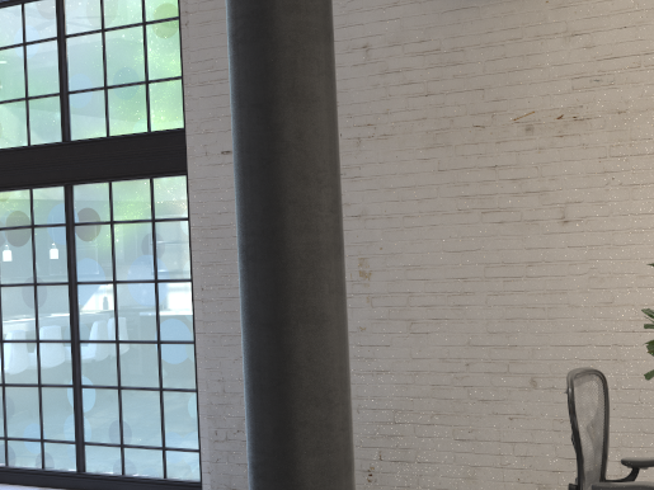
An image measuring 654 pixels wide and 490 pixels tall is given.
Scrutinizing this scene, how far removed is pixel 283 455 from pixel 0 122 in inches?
166

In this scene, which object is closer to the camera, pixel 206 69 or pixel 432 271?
pixel 432 271

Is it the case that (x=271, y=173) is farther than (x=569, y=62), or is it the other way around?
(x=569, y=62)

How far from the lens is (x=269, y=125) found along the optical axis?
5330mm

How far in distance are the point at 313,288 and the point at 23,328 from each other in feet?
12.0

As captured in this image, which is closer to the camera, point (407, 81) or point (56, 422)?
point (407, 81)

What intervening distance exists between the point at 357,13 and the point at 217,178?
1.36 metres

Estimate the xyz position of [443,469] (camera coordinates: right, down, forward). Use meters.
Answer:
(0.66, 1.27, 6.50)

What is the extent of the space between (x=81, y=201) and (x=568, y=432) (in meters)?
3.78

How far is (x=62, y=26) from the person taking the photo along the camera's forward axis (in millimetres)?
8014

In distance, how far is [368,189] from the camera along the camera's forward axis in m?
6.67

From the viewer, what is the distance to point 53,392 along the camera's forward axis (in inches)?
321

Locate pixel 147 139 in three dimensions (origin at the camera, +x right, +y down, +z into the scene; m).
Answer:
(-1.23, -0.73, 7.66)

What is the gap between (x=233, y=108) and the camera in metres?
5.49

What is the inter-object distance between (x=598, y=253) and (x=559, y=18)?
4.18 ft

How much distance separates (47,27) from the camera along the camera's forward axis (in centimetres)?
810

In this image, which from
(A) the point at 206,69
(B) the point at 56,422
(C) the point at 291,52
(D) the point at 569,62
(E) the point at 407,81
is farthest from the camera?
(B) the point at 56,422

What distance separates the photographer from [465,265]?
6422mm

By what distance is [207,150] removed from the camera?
23.5 ft

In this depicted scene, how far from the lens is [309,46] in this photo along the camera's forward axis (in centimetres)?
537

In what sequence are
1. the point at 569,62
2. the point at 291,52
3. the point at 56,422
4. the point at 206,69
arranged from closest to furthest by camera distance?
the point at 291,52, the point at 569,62, the point at 206,69, the point at 56,422

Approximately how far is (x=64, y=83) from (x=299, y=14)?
320cm

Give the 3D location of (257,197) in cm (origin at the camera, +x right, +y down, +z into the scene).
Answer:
(-33, -23, 536)
